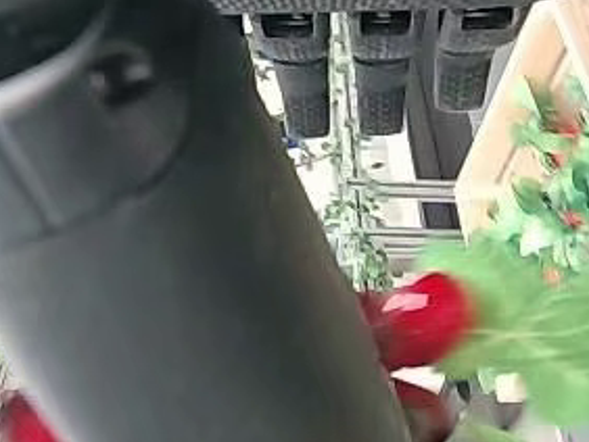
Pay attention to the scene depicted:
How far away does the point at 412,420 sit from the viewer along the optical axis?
0.388 feet

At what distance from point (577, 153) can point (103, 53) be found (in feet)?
2.366

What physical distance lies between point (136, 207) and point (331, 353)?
3.0 centimetres

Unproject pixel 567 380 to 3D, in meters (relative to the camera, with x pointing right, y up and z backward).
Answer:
(0.062, -0.036, -0.144)

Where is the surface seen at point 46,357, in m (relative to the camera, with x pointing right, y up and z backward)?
(-0.024, -0.013, -0.062)

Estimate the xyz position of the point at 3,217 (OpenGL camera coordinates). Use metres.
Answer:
(-0.025, 0.000, -0.054)

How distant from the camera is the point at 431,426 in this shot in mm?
119

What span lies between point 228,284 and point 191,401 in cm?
1.3

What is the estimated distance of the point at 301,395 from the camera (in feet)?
0.232

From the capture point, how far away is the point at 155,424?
0.065 meters

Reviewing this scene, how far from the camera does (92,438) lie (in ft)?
0.218

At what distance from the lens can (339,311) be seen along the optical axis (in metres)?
0.076

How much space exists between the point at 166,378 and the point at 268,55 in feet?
0.304

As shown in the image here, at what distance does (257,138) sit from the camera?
0.065 metres

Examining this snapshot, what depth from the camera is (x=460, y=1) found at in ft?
0.265

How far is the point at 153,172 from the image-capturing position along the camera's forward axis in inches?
2.18
